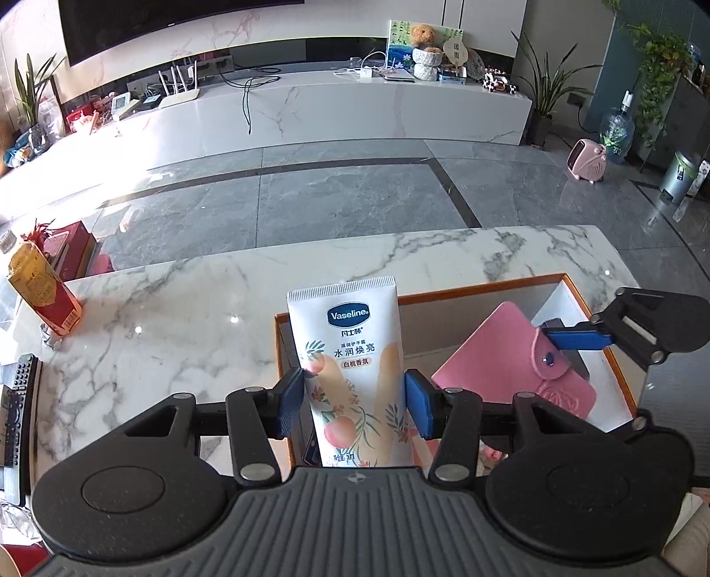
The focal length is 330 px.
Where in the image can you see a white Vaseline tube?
[351, 355]

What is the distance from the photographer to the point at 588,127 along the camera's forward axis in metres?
1.488

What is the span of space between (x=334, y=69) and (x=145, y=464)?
1541 mm

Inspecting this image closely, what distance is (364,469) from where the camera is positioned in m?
0.063

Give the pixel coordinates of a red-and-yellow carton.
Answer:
(42, 288)

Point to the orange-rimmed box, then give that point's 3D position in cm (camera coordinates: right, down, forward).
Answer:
(563, 302), at (20.2, 0.2, 27.6)

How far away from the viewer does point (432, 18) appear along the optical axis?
1.011m

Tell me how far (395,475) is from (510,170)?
150.5 centimetres

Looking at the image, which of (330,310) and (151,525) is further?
(330,310)

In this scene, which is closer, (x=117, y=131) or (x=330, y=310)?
(x=330, y=310)

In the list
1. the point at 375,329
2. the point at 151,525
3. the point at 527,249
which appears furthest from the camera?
the point at 527,249

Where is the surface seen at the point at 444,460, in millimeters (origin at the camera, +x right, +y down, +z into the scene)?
(20, 35, 65)

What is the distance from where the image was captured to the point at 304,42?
110.6cm

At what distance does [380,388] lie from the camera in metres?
0.128

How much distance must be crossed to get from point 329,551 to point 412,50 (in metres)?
1.541

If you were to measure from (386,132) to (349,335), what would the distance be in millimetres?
1391

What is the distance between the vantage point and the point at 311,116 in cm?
118.5

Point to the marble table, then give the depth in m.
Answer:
[178,302], 0.375 m

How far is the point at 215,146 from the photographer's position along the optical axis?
1200 mm

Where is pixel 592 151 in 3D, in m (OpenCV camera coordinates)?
(1.117, -0.694, 1.157)

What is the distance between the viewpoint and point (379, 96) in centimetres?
115.6
